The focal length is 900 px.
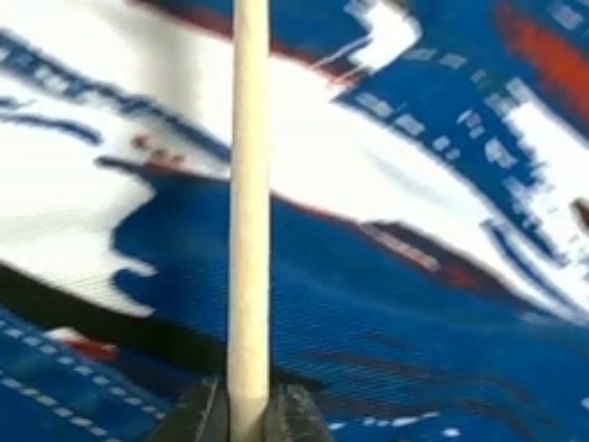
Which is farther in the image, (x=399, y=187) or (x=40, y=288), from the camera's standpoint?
(x=399, y=187)

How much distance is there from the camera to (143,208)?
0.22 metres

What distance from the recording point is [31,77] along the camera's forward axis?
0.23 m

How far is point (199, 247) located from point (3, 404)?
0.06 m

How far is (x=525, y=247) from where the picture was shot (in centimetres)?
29.0

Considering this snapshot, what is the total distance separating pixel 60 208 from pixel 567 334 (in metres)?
0.16

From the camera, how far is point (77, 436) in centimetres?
19.1

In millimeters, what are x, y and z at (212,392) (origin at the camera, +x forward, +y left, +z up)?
(132, 12, -25)

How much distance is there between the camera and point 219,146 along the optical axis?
23.8cm

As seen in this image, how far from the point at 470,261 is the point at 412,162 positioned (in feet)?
0.11

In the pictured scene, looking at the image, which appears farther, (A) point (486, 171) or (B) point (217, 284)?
(A) point (486, 171)

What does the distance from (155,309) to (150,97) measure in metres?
0.06

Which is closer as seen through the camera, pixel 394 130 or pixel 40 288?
pixel 40 288

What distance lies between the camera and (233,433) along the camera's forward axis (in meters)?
0.13

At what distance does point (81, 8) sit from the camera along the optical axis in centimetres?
24.6

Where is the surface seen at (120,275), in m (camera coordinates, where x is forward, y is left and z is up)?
(0.215, 0.042, -0.013)

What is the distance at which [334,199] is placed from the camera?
25.5cm
